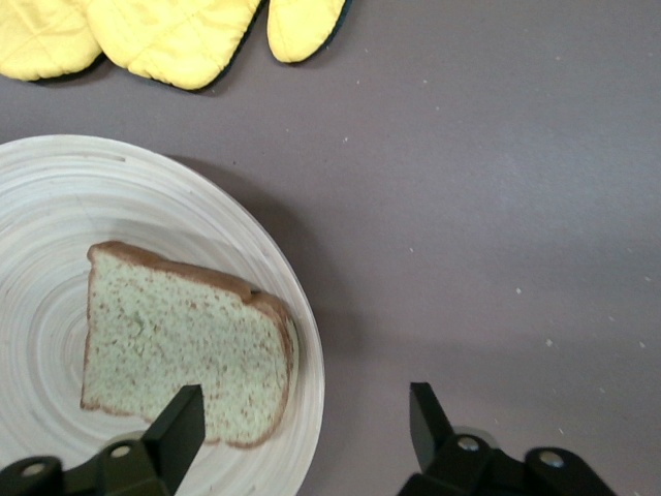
Input: If the right half of the photo were blacked out, could you still see the part of the plate at (74,191)?
A) no
B) yes
Output: B)
Input: Does the plate at (74,191) appear somewhere other than left of the photo's centre?
A) yes
B) no
Output: B)
